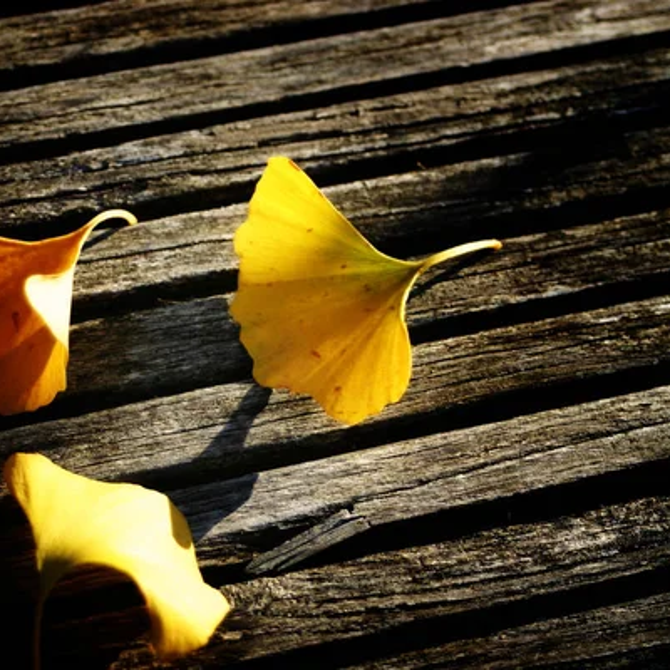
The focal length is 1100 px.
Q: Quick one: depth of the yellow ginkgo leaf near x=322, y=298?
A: 10 in
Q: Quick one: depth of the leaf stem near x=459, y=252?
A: 10 in
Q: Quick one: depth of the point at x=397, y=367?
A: 10 in
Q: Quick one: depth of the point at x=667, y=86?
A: 13 in
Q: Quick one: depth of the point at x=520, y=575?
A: 10 in
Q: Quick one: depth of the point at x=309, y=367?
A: 10 in
